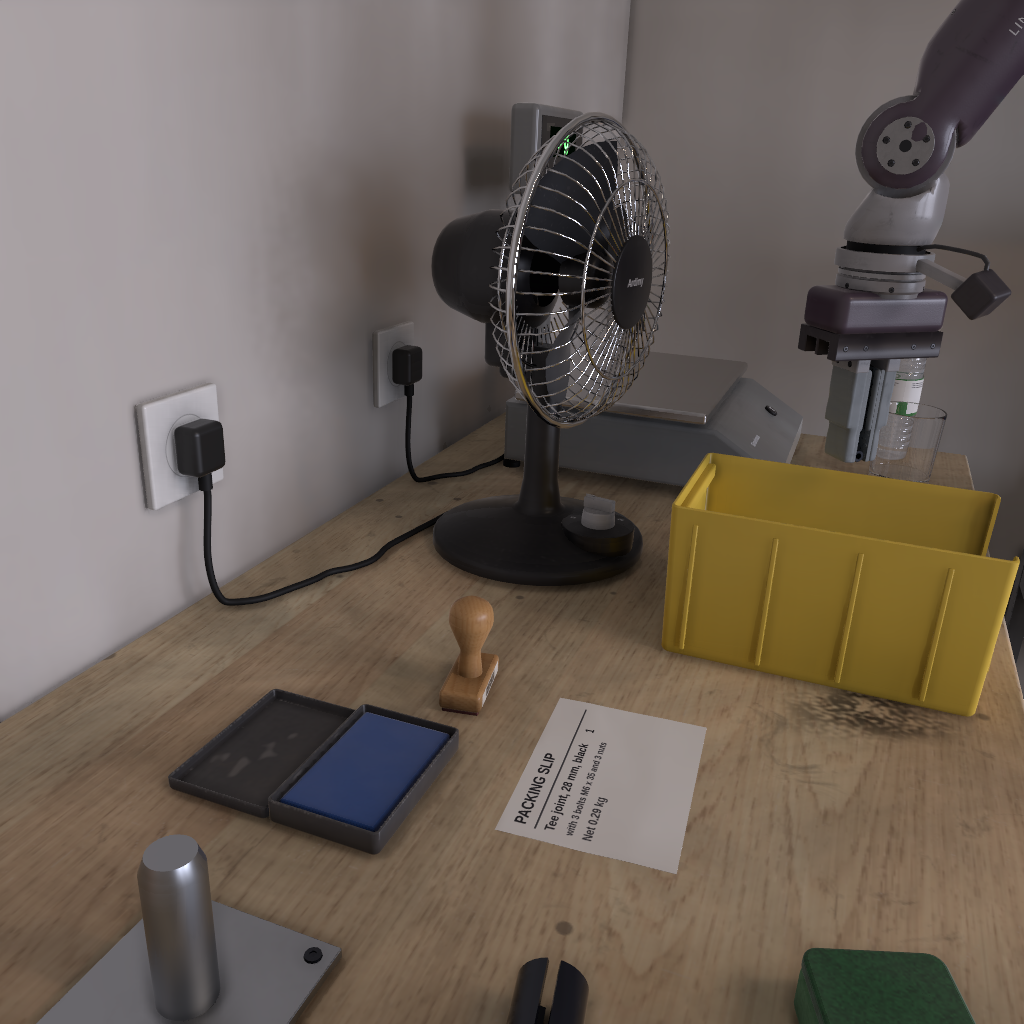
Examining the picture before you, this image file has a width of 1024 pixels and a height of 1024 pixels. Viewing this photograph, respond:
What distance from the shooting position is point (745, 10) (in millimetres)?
1591

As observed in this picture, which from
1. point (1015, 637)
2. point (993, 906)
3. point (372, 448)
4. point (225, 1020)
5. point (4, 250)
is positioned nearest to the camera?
point (225, 1020)

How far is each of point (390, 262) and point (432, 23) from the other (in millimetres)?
264

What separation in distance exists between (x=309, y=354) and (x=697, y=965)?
643mm

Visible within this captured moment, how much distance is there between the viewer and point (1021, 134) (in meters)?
1.504

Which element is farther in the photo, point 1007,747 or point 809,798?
point 1007,747

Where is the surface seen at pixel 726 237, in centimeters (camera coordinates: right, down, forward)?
(40.2, -51.5, 172.4)

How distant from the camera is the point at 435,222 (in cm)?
108.6

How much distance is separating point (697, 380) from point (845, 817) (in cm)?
71.0

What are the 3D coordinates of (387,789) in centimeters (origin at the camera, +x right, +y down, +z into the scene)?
(-7.3, 16.3, 54.0)

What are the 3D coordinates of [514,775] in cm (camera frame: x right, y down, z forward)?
(0.2, 16.6, 57.9)

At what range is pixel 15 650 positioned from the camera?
24.34 inches

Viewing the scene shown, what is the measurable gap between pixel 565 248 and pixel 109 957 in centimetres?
60.7

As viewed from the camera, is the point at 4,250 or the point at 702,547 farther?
the point at 702,547

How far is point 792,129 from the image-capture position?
5.329 ft

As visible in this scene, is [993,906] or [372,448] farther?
[372,448]

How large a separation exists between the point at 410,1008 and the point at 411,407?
719 millimetres

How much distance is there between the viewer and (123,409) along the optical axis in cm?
67.3

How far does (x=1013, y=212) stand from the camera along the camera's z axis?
5.062 feet

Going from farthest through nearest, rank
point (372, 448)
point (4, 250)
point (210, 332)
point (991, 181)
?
point (991, 181)
point (372, 448)
point (210, 332)
point (4, 250)

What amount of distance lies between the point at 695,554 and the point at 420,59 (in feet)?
2.114

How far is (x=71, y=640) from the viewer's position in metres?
0.663

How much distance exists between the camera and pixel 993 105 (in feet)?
2.046
